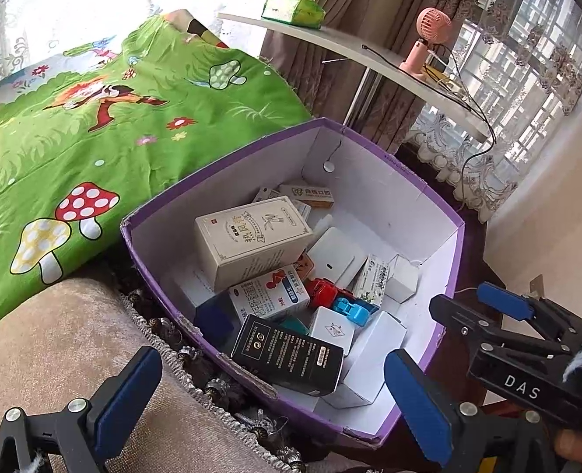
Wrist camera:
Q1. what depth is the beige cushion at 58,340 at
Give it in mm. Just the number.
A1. 89

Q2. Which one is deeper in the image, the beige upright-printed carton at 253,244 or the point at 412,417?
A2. beige upright-printed carton at 253,244

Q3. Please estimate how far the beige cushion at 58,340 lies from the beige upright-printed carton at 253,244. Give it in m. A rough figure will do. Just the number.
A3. 0.16

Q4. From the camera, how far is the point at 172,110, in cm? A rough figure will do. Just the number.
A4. 30

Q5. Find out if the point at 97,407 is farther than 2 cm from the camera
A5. yes

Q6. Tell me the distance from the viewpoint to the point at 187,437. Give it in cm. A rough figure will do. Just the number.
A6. 8

